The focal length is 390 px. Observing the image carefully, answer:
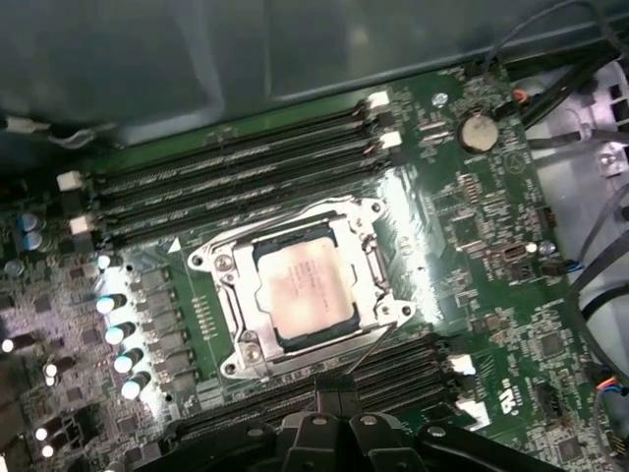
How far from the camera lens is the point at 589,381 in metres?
0.21

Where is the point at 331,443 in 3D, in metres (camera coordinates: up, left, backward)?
(-0.050, -0.005, -0.094)

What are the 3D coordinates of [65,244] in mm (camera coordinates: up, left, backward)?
(-2, 118, -185)

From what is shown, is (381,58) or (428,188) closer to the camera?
(381,58)

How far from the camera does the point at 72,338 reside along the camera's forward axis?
184 mm

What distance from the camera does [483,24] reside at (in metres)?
0.18

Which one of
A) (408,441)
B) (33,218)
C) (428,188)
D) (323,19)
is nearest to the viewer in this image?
(408,441)

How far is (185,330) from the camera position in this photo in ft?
0.62

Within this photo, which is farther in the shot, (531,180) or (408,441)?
(531,180)

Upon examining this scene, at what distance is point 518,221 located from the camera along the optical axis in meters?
0.21

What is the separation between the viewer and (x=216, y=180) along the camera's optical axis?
0.19 meters

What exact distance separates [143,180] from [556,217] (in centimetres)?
23.3

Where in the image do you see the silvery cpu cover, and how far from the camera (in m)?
[236, 308], 0.189 m

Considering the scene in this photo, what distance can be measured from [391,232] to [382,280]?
0.03m

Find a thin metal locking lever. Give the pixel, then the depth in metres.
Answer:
(372, 348), 0.200 metres

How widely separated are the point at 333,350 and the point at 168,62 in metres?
0.15

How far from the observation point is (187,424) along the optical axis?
0.19m

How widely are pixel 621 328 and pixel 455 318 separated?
115 mm

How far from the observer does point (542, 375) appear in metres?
0.21
